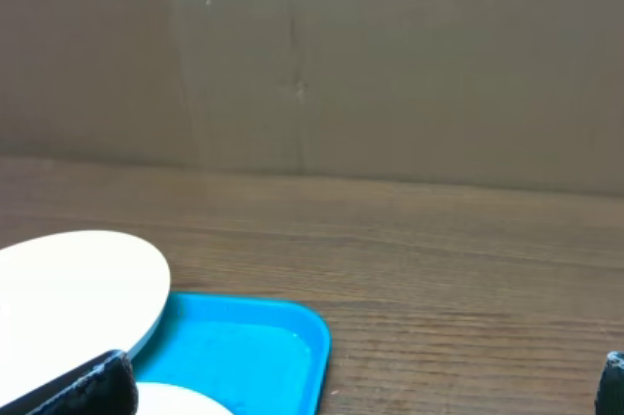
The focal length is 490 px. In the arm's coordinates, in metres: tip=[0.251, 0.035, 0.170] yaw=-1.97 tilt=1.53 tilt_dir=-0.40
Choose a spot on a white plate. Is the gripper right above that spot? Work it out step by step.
White plate: at (58, 299)
Spot straight below the gripper: below the image
Error right in the image ≈ -0.241 m
Error up in the image ≈ 0.234 m
Image right, in the arm's axes = (cos(yaw), sin(yaw)) = (cos(-1.97), sin(-1.97)) = (-0.389, -0.921)
Image up, in the arm's axes = (-sin(yaw), cos(yaw)) = (0.921, -0.389)
Move = error right * image right + error up * image up = -0.241 * (-0.389, -0.921) + 0.234 * (0.921, -0.389) = (0.309, 0.131) m
Target = tip + move = (0.251, 0.035) + (0.309, 0.131) = (0.560, 0.166) m
Distance to move = sqrt(0.309^2 + 0.131^2) = 0.336 m
Lined up (within 0.02 m)? 0.336 >= 0.02, so no
